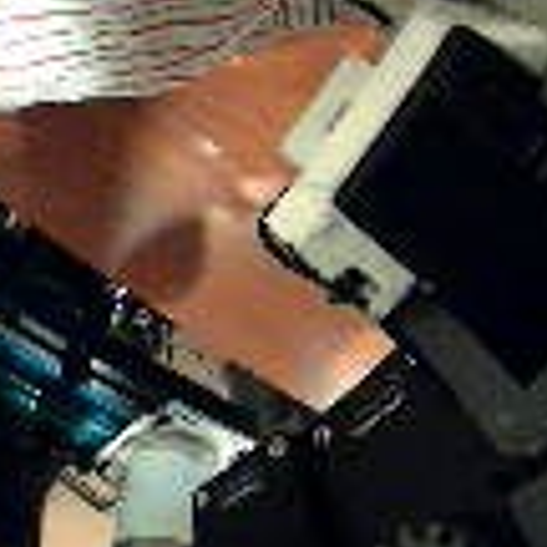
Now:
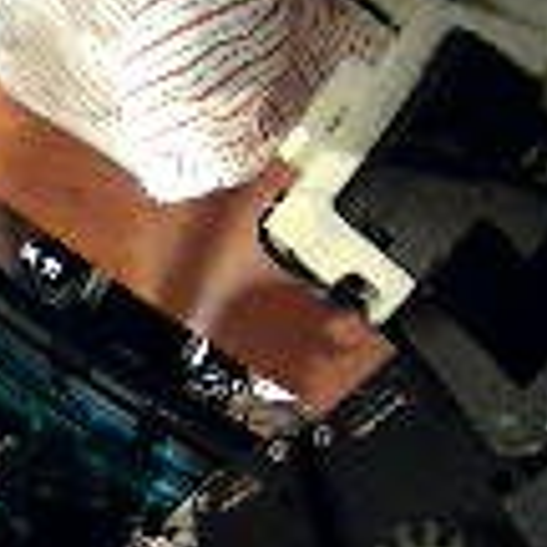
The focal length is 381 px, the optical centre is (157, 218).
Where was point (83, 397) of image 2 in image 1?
[8, 341]
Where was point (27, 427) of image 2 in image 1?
out of view
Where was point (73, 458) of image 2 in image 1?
[1, 401]
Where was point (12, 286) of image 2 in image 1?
out of view
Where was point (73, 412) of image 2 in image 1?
out of view
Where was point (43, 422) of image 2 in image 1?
out of view
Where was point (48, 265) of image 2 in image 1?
out of view
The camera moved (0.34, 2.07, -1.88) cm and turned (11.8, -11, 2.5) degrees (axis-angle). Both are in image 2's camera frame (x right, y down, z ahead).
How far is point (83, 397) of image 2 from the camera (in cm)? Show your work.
In image 1: (8, 341)
Lens distortion: too large to triangulate
Depth by eye: about 37.7 cm
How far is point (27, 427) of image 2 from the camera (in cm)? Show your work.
In image 1: out of view, so can't triangulate
Depth by eye: about 41.1 cm
